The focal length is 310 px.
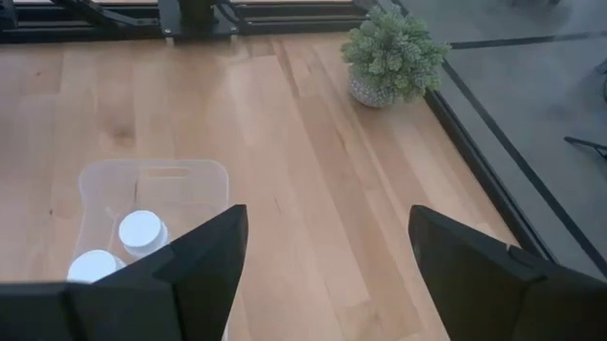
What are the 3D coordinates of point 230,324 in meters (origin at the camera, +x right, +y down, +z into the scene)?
(-0.078, 0.164, 0.331)

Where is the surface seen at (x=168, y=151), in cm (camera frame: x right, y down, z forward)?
(-18.1, -2.5, 41.5)

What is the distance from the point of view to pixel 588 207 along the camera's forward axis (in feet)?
5.269

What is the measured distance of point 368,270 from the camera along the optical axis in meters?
0.390

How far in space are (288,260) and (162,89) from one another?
308 millimetres

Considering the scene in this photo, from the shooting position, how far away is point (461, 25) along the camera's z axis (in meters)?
2.262

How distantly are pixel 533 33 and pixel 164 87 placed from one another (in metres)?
2.937

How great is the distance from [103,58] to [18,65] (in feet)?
0.343

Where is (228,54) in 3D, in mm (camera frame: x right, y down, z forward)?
(-126, -196, 521)

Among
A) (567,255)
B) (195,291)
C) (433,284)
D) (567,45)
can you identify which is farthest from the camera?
(567,45)

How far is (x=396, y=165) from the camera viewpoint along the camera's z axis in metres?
0.475

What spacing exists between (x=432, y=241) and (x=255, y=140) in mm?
379

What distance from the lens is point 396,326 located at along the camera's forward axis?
36.1 cm

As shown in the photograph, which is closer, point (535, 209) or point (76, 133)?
point (76, 133)

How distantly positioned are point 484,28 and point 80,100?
2.685m

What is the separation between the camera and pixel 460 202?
0.461 metres

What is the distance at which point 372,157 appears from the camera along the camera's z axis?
1.556ft

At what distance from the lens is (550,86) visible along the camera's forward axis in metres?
2.077

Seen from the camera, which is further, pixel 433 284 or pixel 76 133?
pixel 76 133

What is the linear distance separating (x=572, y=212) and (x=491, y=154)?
1.579 ft

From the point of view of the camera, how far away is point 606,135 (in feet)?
6.272

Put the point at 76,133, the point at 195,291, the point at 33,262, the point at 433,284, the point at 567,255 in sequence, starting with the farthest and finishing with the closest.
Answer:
the point at 567,255 > the point at 76,133 > the point at 33,262 > the point at 433,284 > the point at 195,291

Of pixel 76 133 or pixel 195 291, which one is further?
pixel 76 133
